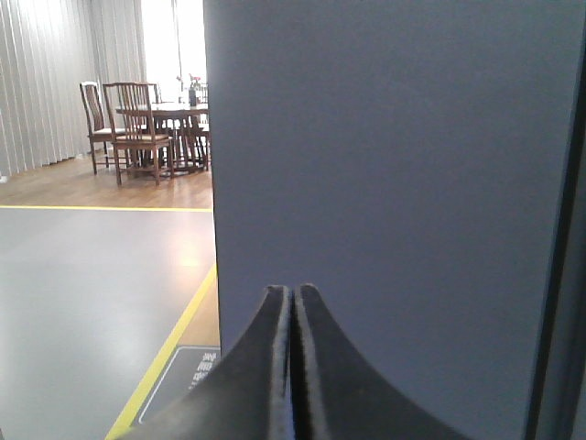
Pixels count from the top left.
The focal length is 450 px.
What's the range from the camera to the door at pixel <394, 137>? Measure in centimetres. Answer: About 48.4 cm.
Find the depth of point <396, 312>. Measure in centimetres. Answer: About 54.1 cm.
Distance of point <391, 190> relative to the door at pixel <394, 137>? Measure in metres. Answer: About 0.058 m.
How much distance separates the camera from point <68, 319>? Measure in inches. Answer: About 82.2 in.
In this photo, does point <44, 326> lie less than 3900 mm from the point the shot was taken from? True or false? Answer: True.
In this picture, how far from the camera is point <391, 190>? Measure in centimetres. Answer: About 50.1 cm.
